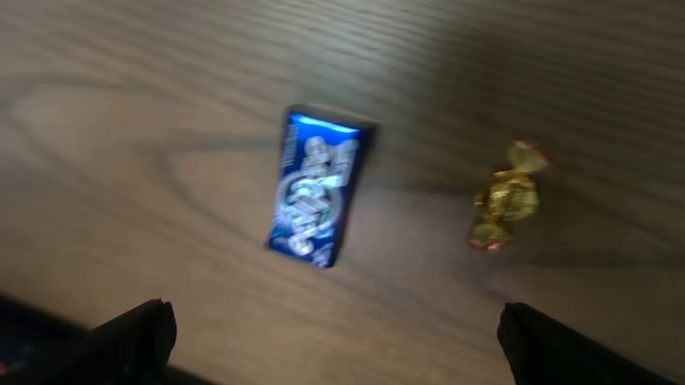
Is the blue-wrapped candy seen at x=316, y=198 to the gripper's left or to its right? Left.
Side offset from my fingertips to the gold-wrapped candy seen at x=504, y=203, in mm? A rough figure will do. Right 72mm.
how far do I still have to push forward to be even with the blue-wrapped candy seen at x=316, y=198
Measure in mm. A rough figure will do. 79mm.
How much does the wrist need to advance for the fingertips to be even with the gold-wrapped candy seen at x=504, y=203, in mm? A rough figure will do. 64mm.
